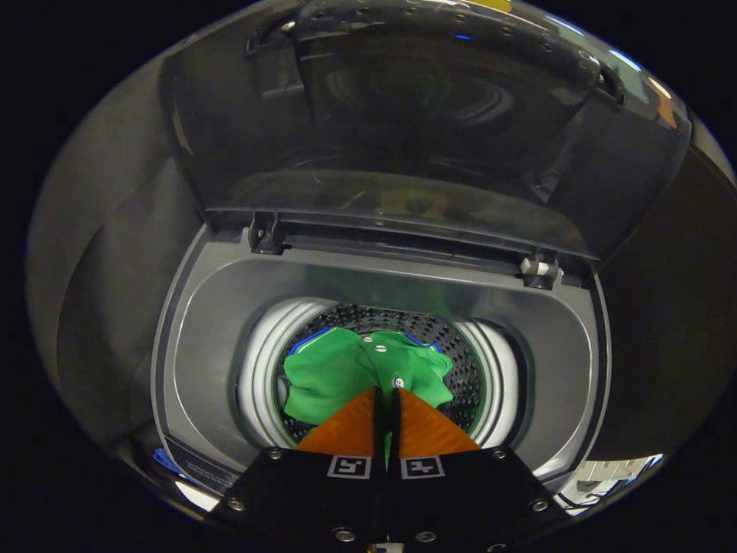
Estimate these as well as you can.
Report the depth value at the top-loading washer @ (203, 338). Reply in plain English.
About 17.3 cm from the camera.

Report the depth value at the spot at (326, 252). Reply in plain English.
About 19.3 cm from the camera.

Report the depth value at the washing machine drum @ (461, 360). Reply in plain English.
About 21.3 cm from the camera.

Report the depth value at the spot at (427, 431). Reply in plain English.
About 8.7 cm from the camera.

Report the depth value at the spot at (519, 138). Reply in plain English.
About 9.5 cm from the camera.

